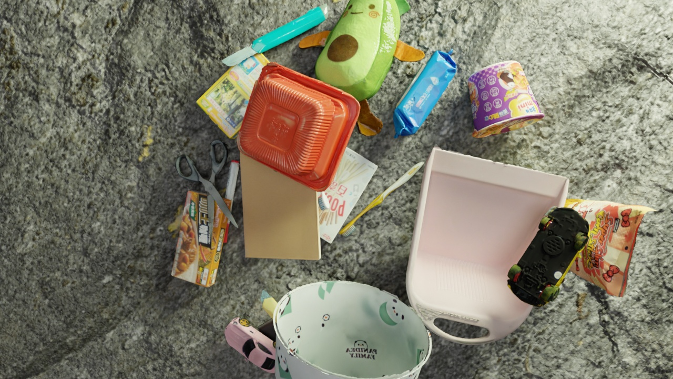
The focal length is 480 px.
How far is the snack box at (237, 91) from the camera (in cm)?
82.6
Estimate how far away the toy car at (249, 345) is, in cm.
83.4
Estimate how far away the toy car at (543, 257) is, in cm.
71.1
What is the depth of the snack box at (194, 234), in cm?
83.3
